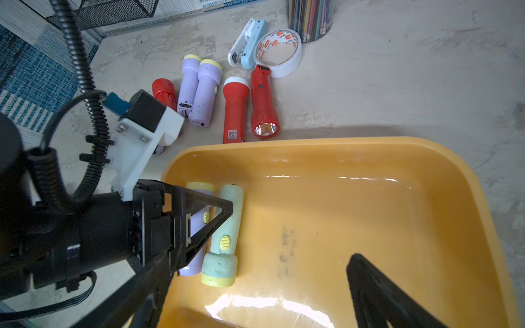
Prompt: Looking down the gripper's axis, how far ahead of the tips is the lilac flashlight at 210,70? Use millimetres.
Response: 333 mm from the fingertips.

Prompt: How far must the fingertips go to be at the red flashlight at 265,119? Use millimetres.
Response: It's 226 mm.

Prompt: What about the tape roll at 285,35, within 940 mm of the jaw tips? Write 1 for yes and 0 for no.
Response: 1

Prompt: The lilac flashlight at 210,70 — how much sideways and how much up or down to line up? Use millimetres.
Response: 98 mm left and 78 mm up should do it.

